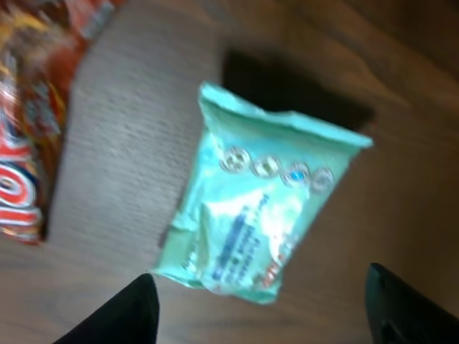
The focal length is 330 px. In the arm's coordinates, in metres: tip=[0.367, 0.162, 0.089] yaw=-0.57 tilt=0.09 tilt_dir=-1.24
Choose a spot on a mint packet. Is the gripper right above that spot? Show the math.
Mint packet: at (257, 203)
Spot straight below the gripper: (245, 184)
Gap right in the picture ≈ 0.006 m
Gap up in the picture ≈ -0.011 m
Picture right, in the arm's axes = (cos(yaw), sin(yaw)) = (cos(-0.57), sin(-0.57)) = (0.842, -0.540)
Picture up, in the arm's axes = (-sin(yaw), cos(yaw)) = (0.540, 0.842)
Move = gap right * picture right + gap up * picture up = 0.006 * (0.842, -0.540) + (-0.011) * (0.540, 0.842) = (-0.001, -0.013) m
Target = tip + move = (0.367, 0.162) + (-0.001, -0.013) = (0.366, 0.149) m
Distance to move = sqrt((-0.001)^2 + (-0.013)^2) = 0.013 m
Lined up (within 0.02 m)? 0.013 < 0.02, so yes
